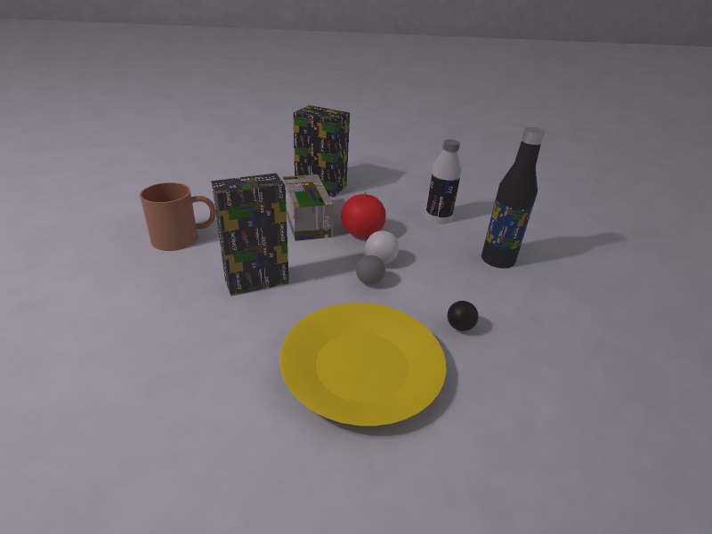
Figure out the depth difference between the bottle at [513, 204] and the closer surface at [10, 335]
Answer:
around 125 mm
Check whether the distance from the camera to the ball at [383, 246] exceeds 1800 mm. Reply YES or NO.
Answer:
NO
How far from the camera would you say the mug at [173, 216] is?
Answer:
around 733 mm
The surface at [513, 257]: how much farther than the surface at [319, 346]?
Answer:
around 178 mm
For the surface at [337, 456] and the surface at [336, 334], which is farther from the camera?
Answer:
the surface at [336, 334]
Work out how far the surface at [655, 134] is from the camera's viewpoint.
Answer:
around 1478 mm
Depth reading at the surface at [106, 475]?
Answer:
around 439 mm
